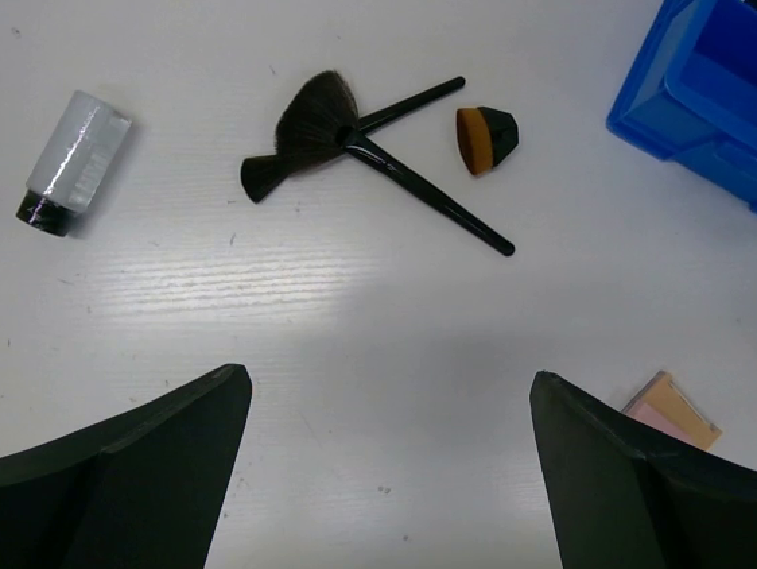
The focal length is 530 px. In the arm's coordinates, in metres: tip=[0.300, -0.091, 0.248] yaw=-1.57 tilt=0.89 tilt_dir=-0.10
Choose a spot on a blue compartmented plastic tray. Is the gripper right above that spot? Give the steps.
Blue compartmented plastic tray: at (721, 92)
Spot straight below the gripper: (360, 344)
Offset right in the picture ≈ 0.273 m
Offset up in the picture ≈ 0.195 m
Picture right, in the arm's axes = (cos(yaw), sin(yaw)) = (cos(-1.57), sin(-1.57)) = (0.001, -1.000)
Picture up, in the arm's axes = (-sin(yaw), cos(yaw)) = (1.000, 0.001)
Move = offset right × picture right + offset up × picture up = 0.273 × (0.001, -1.000) + 0.195 × (1.000, 0.001) = (0.195, -0.273) m
New position = tip + move = (0.300, -0.091) + (0.195, -0.273) = (0.495, -0.364) m
Length of the move = √(0.195² + (-0.273)²) = 0.335 m
Lined up (within 0.02 m)? 0.335 ≥ 0.02, so no
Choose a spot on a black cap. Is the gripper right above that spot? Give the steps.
Black cap: at (41, 213)
Spot straight below the gripper: (360, 344)
Offset right in the picture ≈ -0.201 m
Offset up in the picture ≈ 0.081 m
Picture right, in the arm's axes = (cos(yaw), sin(yaw)) = (cos(-1.57), sin(-1.57)) = (0.001, -1.000)
Picture up, in the arm's axes = (-sin(yaw), cos(yaw)) = (1.000, 0.001)
Move = offset right × picture right + offset up × picture up = -0.201 × (0.001, -1.000) + 0.081 × (1.000, 0.001) = (0.081, 0.201) m
New position = tip + move = (0.300, -0.091) + (0.081, 0.201) = (0.381, 0.110) m
Length of the move = √(0.081² + 0.201²) = 0.217 m
Lined up (within 0.02 m)? 0.217 ≥ 0.02, so no
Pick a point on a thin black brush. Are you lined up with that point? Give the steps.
Thin black brush: at (263, 173)
Spot straight below the gripper: (360, 344)
Offset right in the picture ≈ -0.068 m
Offset up in the picture ≈ 0.117 m
Picture right, in the arm's axes = (cos(yaw), sin(yaw)) = (cos(-1.57), sin(-1.57)) = (0.001, -1.000)
Picture up, in the arm's axes = (-sin(yaw), cos(yaw)) = (1.000, 0.001)
Move = offset right × picture right + offset up × picture up = -0.068 × (0.001, -1.000) + 0.117 × (1.000, 0.001) = (0.117, 0.068) m
New position = tip + move = (0.300, -0.091) + (0.117, 0.068) = (0.417, -0.023) m
Length of the move = √(0.117² + 0.068²) = 0.135 m
Lined up (within 0.02 m)? 0.135 ≥ 0.02, so no
